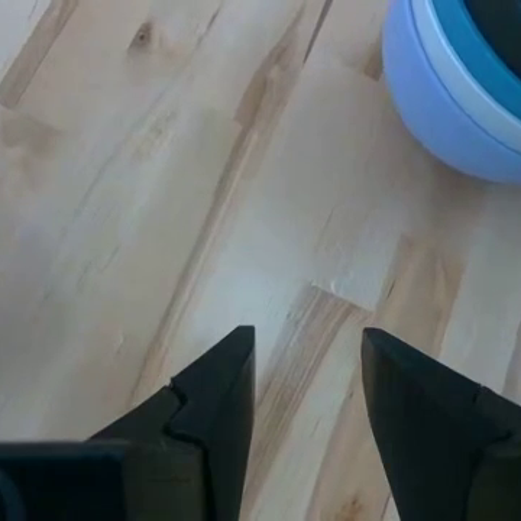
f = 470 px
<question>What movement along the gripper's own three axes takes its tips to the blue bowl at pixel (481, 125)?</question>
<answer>right: 7.4 cm, up: 4.5 cm and forward: 9.6 cm</answer>
